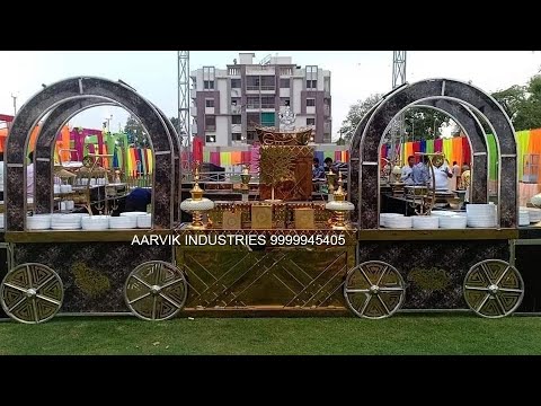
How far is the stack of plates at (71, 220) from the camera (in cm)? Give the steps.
Edges: (50, 216), (87, 215)
True size ~ 34.3 cm
Apparent size = sqrt((87 - 50)**2 + (216 - 215)**2) = 37 px
Focal length ~ 510 px
Distance = focal length * true size / apparent size = 510 * 34.3 / 37 = 472.8 cm
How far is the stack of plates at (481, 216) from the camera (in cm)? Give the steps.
Edges: (466, 215), (497, 215)
True size ~ 29.4 cm
Apparent size = 497 - 466 = 31 px
Distance = focal length * true size / apparent size = 510 * 29.4 / 31 = 483.7 cm
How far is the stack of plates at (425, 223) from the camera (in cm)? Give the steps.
Edges: (412, 222), (438, 222)
True size ~ 25.2 cm
Apparent size = 438 - 412 = 26 px
Distance = focal length * true size / apparent size = 510 * 25.2 / 26 = 494.3 cm
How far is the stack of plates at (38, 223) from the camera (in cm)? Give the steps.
Edges: (26, 221), (50, 221)
True size ~ 22.3 cm
Apparent size = 50 - 26 = 24 px
Distance = focal length * true size / apparent size = 510 * 22.3 / 24 = 473.9 cm
